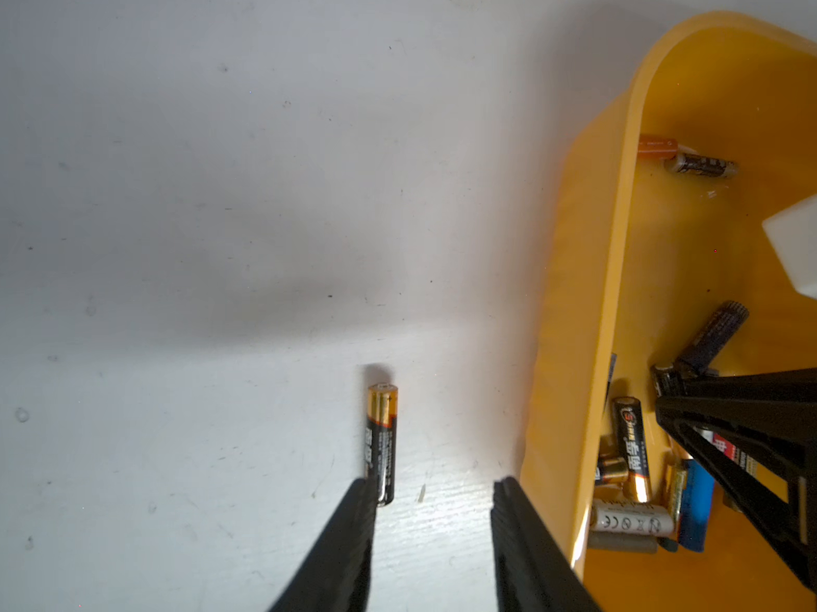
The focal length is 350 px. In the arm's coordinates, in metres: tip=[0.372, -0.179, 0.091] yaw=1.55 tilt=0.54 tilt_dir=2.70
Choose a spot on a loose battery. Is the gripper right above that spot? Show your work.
Loose battery: pixel (382, 439)
Spot straight below the gripper: (402, 415)
Gap right in the image ≈ -0.010 m
Gap up in the image ≈ -0.008 m
Image right, in the arm's axes = (cos(yaw), sin(yaw)) = (cos(1.55), sin(1.55)) = (0.021, 1.000)
Image up, in the arm's axes = (-sin(yaw), cos(yaw)) = (-1.000, 0.021)
Move = gap right × image right + gap up × image up = -0.010 × (0.021, 1.000) + (-0.008) × (-1.000, 0.021) = (0.008, -0.010) m
Goal = tip + move = (0.372, -0.179) + (0.008, -0.010) = (0.380, -0.189) m
Distance to move = √(0.008² + (-0.010)²) = 0.013 m
Lined up (within 0.02 m)? 0.013 < 0.02, so yes
